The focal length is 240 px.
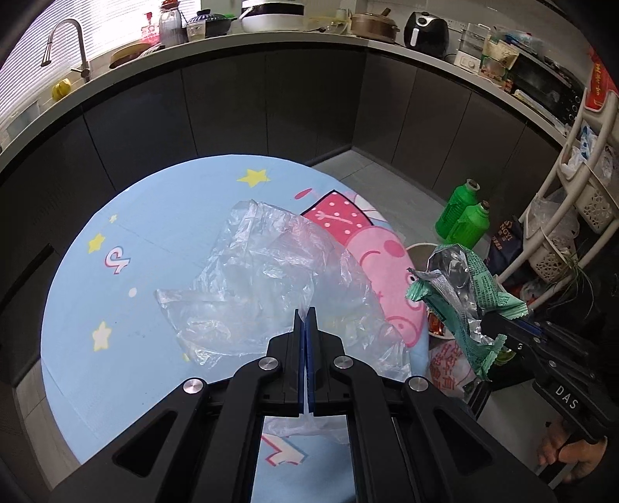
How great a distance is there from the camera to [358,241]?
295 millimetres

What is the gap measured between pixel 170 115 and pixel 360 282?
81.7 cm

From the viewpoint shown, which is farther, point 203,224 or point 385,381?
point 203,224

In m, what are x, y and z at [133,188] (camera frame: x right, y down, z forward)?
(-0.330, -0.122, 0.349)

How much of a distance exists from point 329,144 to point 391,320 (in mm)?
1333

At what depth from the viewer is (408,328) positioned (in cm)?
23.1

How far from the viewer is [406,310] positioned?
243 millimetres

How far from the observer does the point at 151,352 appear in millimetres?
195

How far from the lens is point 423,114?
3.328 feet

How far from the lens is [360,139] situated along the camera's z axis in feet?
4.711

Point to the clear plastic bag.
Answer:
(264, 278)

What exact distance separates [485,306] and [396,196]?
49.39 inches

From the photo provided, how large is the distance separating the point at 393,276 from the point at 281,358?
215 mm

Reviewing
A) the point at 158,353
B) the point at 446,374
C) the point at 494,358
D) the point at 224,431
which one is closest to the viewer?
the point at 224,431

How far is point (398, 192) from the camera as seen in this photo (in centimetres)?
129.5

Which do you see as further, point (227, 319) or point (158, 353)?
point (158, 353)

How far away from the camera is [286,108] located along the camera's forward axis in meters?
0.942

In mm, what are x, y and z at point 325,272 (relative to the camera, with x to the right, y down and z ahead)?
(10, 13, 148)
